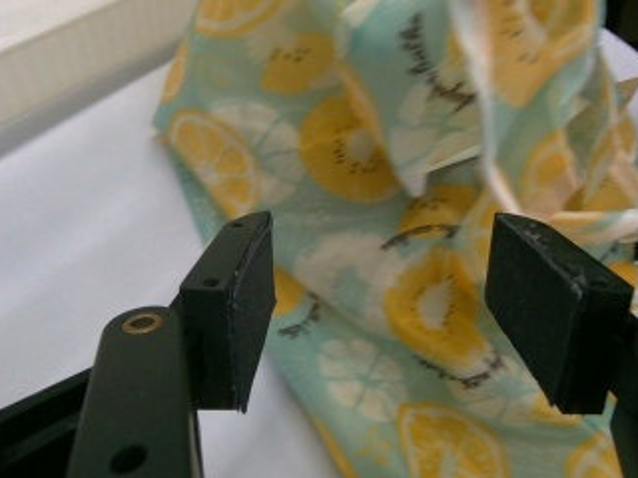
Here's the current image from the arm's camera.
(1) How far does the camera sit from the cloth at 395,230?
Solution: Estimated at 15.5 centimetres.
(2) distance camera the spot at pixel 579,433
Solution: I'd say 14.5 centimetres.
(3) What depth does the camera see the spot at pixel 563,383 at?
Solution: Estimated at 7.2 centimetres.
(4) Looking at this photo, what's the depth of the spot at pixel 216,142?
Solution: The spot at pixel 216,142 sits about 16.9 centimetres away.
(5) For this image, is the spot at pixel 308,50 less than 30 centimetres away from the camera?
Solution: yes
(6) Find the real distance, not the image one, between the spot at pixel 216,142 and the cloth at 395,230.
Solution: It comes to 7.7 centimetres.
